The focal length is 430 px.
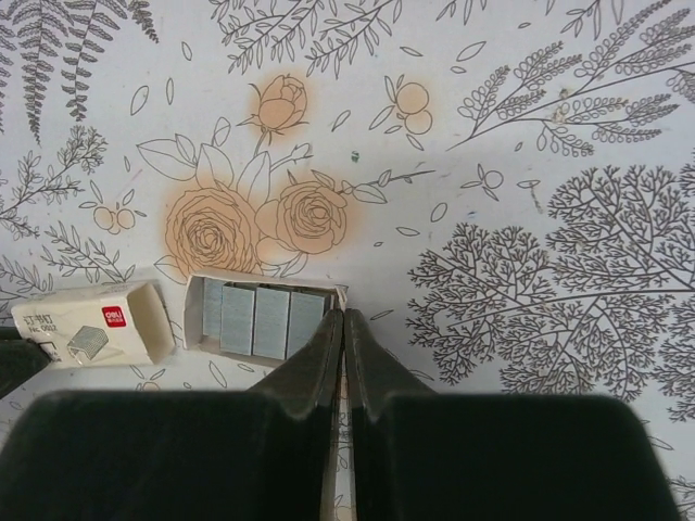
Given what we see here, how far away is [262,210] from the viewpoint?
156 mm

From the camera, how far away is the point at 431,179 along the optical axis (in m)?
0.140

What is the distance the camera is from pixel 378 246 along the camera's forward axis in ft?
0.490

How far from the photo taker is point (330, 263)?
0.155m

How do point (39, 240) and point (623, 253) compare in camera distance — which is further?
point (39, 240)

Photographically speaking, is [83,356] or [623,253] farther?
[83,356]

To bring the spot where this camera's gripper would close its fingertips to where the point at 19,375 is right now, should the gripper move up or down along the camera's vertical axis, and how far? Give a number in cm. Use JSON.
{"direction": "down", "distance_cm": 2.2}

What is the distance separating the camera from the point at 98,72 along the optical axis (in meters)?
0.157

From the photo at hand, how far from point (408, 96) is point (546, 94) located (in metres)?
0.041

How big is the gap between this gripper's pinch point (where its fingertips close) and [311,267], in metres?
0.023

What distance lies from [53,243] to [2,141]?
1.78 inches

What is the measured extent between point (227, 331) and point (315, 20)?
0.370ft

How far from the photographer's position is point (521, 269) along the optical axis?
0.141m

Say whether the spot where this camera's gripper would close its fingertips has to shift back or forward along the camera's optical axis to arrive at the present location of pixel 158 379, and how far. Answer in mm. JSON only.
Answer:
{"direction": "forward", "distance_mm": 34}

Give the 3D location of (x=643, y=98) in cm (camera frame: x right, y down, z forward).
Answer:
(8.6, -4.9, 12.2)

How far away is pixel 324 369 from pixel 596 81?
114 millimetres

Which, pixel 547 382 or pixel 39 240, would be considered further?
pixel 39 240

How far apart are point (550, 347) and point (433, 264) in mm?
49

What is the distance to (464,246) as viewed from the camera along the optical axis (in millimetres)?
143

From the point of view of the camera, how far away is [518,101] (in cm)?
13.0

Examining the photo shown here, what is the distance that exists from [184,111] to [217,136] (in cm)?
1.6

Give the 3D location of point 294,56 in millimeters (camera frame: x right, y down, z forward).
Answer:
(-18, -69, 141)

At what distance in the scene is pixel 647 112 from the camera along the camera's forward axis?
0.123 meters

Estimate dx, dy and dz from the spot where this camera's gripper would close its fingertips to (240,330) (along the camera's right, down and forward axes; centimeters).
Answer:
(-3.9, 0.5, 1.0)

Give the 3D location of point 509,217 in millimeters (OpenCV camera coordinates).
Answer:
(52, -15, 138)
